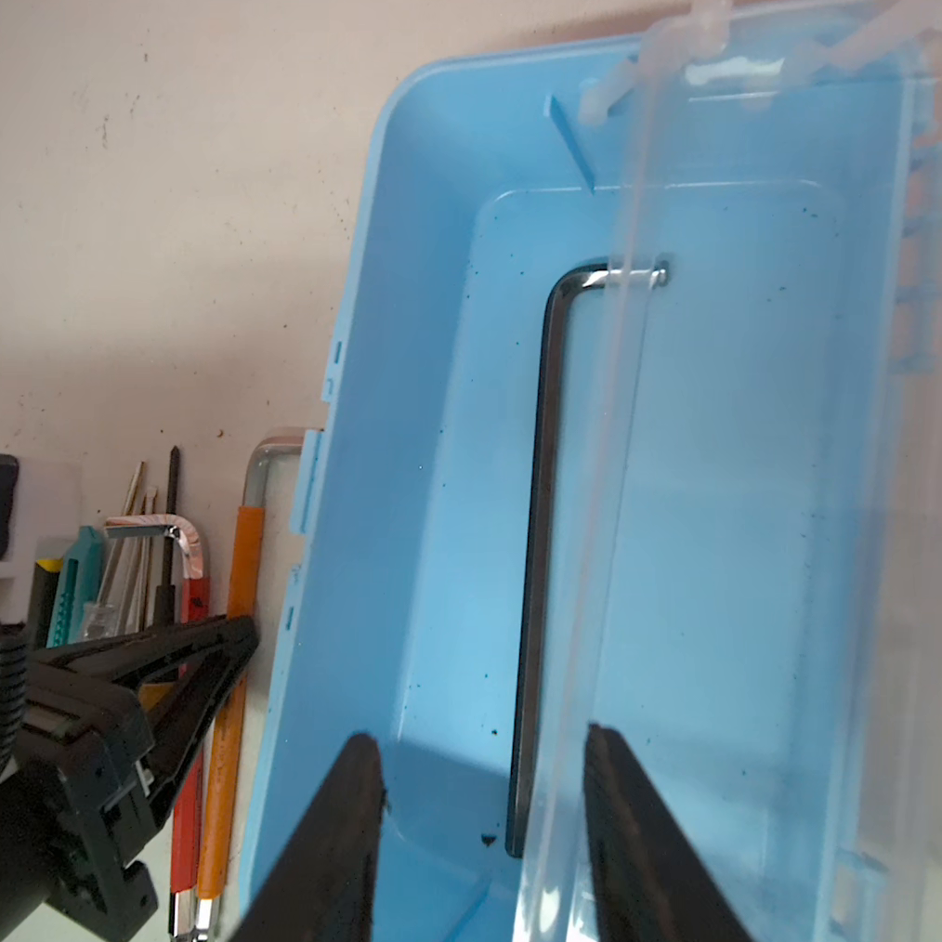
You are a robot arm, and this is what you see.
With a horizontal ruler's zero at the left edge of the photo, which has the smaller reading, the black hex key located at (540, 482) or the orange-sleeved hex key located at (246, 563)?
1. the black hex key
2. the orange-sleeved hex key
2. the orange-sleeved hex key
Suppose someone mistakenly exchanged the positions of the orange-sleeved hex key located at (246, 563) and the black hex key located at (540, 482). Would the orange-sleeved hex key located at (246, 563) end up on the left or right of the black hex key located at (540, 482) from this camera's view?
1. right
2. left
1. right
